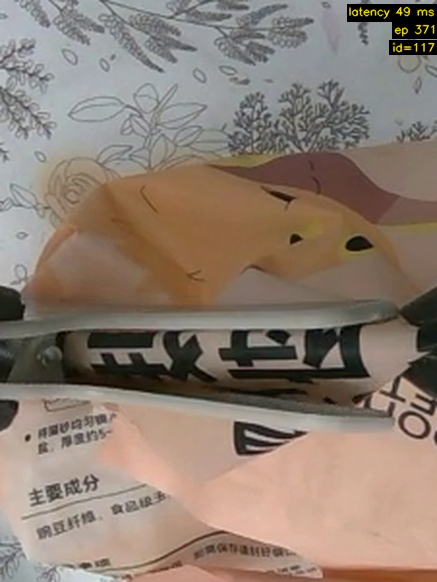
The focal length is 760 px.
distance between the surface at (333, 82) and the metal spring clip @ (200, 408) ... 0.167 metres
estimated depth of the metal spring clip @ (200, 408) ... 0.123 metres
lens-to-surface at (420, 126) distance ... 0.251 metres
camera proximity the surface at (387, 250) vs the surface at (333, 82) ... The surface at (387, 250)
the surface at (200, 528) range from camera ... 0.201 metres
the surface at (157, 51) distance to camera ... 0.272 metres
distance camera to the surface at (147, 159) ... 0.277 metres
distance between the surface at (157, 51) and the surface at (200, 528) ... 0.163 metres
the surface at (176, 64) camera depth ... 0.271 metres
